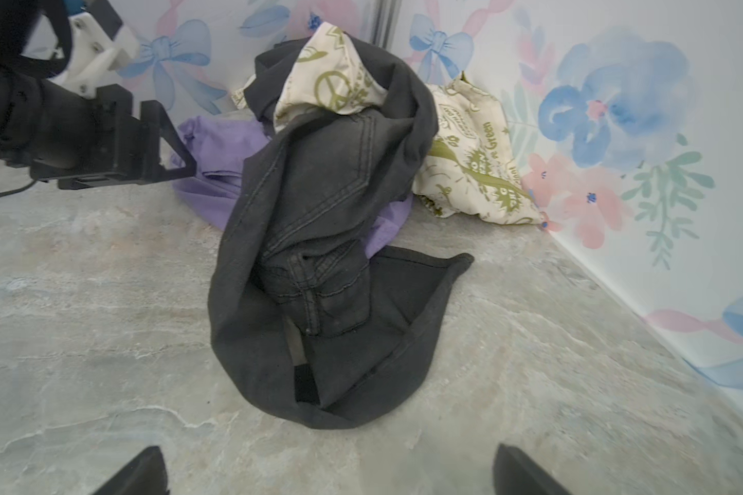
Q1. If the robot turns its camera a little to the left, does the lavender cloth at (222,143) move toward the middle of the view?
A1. yes

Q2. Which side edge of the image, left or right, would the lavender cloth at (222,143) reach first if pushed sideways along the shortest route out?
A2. left

